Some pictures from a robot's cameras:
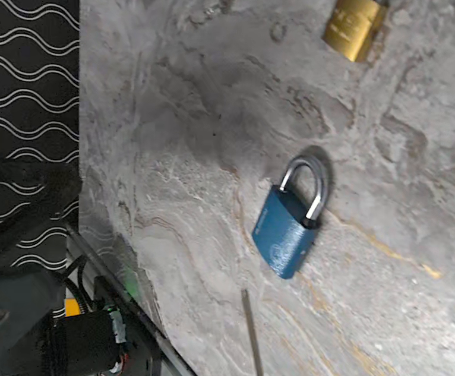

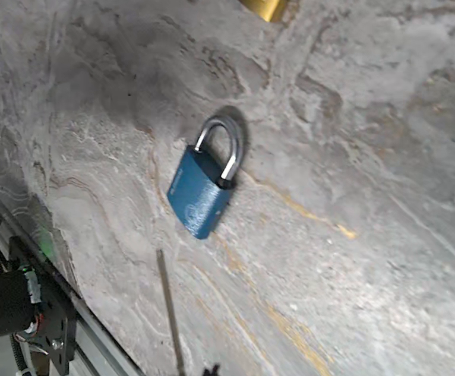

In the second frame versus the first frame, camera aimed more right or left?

right

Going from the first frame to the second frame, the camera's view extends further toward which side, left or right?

right

